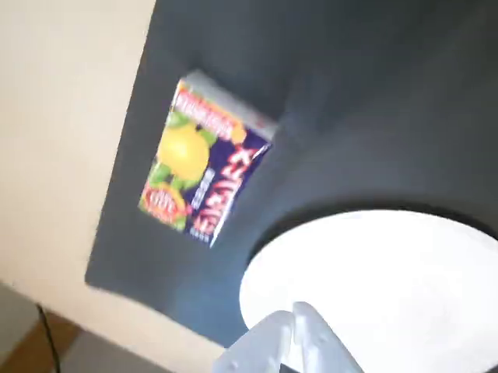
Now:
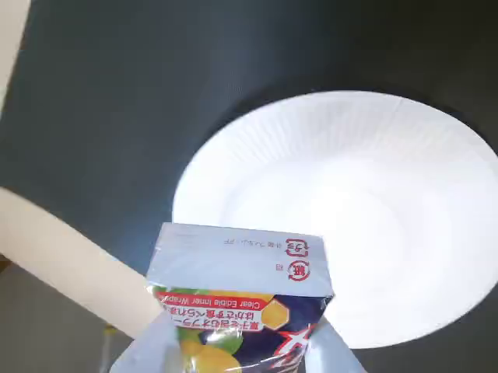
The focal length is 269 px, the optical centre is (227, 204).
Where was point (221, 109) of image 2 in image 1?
[271, 222]
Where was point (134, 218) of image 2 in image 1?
[201, 295]
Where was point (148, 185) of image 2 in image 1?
[213, 272]
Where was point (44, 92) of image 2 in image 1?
[134, 217]
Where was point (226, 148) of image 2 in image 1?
[279, 251]
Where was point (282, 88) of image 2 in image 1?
[318, 207]
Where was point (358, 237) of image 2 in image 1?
[398, 304]
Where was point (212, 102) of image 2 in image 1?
[264, 218]
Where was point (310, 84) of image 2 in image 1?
[341, 204]
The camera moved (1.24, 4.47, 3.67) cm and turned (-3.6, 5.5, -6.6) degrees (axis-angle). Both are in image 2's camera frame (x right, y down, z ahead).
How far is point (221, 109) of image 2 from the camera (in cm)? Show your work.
Match in image 1: (271, 222)
Lens distortion: small
Corrected for the turn = (271, 222) rotated by (3.6, -5.5, 6.6) degrees = (243, 208)
Shift in y = 208 - 109 = 99 px
Pixels from centre = 208 - 204 = 4 px
Depth = (focal length × move down - pixels from centre × move ahead) / shift = (269 × 4.47 - 4 × 3.67) / 99 = (1202.43 - 14.68) / 99 = 1187.75 / 99 = 12.0 cm
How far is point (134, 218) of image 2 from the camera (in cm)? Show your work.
Match in image 1: (201, 295)
Lens distortion: small
Corrected for the turn = (201, 295) rotated by (3.6, -5.5, 6.6) degrees = (166, 273)
Shift in y = 273 - 218 = 55 px
Pixels from centre = 273 - 204 = 69 px
Depth = (focal length × move down - pixels from centre × move ahead) / shift = (269 × 4.47 - 69 × 3.67) / 55 = (1202.43 - 253.23) / 55 = 949.2 / 55 = 17.3 cm
